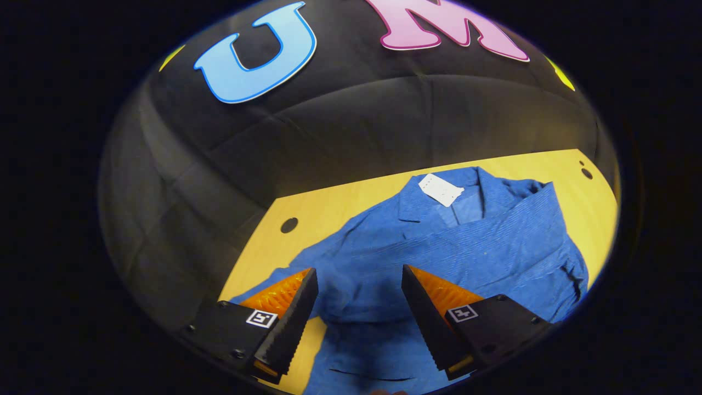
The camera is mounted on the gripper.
Camera distance of the yellow wooden table at (339,205)? (in inches) No need to be exact. Digits only.
Answer:
15
Checking: how far is the blue jacket at (439,247) from my camera right now? (in inches) No need to be exact. Digits only.
Answer:
8
Guess how far the white tag at (440,189) is from the lens. (in inches) No need to be exact. Digits only.
Answer:
12
Of pixel (330,119) and pixel (342,315), which one is farther from the camera?
Answer:
pixel (330,119)
How far is pixel (385,298) from where the picture was taken? (in inches) No need to be exact. Digits only.
Answer:
7
Report the depth value at pixel (384,184). (in inches) No need to be exact. Digits only.
Answer:
15
